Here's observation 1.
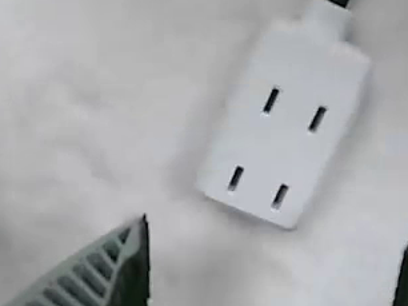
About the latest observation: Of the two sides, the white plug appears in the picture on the right.
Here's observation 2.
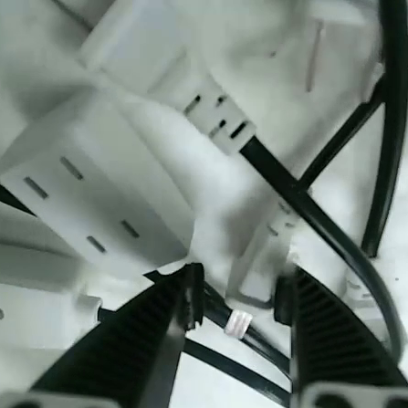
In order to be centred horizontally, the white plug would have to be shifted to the right.
